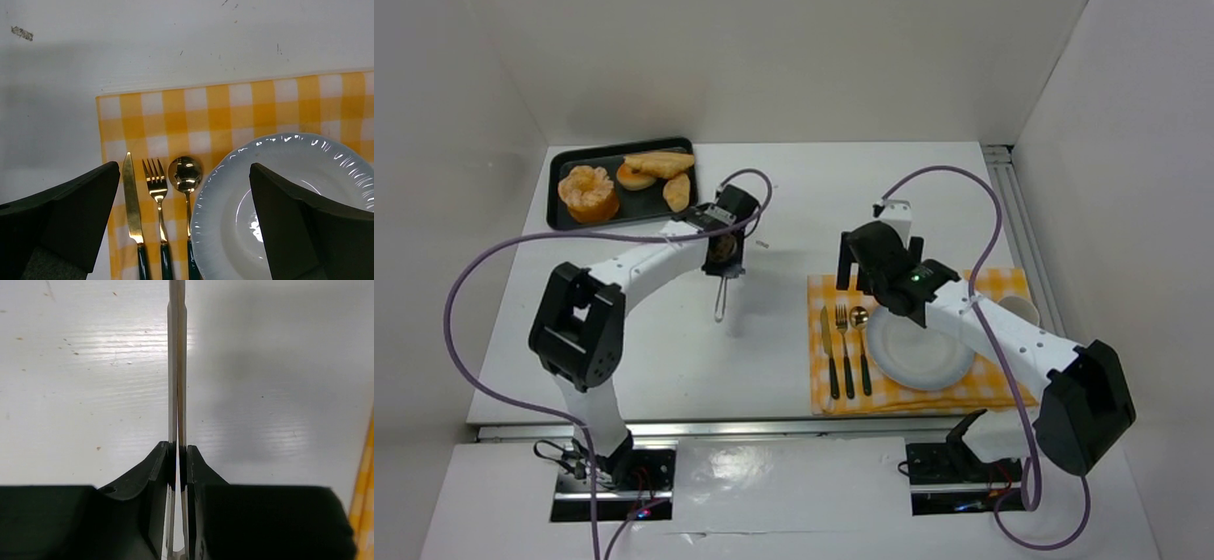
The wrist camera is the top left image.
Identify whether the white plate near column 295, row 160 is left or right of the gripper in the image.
Right, as far as I can tell.
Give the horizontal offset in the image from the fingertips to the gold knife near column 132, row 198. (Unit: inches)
It's 2.6 inches to the left.
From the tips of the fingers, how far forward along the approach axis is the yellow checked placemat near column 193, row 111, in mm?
It's 113 millimetres.
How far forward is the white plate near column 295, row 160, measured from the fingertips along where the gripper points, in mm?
The white plate near column 295, row 160: 59 millimetres.
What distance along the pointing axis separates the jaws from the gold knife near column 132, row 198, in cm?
I'd say 4.1 centimetres.
